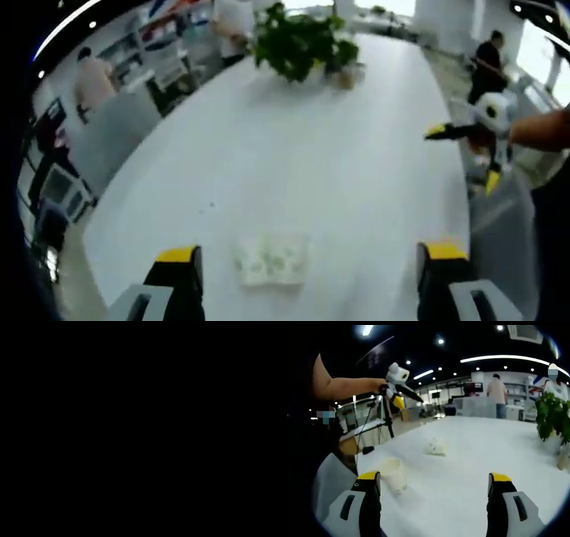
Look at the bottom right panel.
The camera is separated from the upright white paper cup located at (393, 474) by 17.6 cm.
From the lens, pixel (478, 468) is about 28.3 cm away.
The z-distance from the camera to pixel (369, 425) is 66.0 cm.
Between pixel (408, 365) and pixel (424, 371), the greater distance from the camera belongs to pixel (424, 371).
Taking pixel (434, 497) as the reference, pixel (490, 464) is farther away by 7.8 cm.
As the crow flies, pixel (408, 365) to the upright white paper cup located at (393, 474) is 439.0 cm.
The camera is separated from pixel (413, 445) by 53.7 cm.
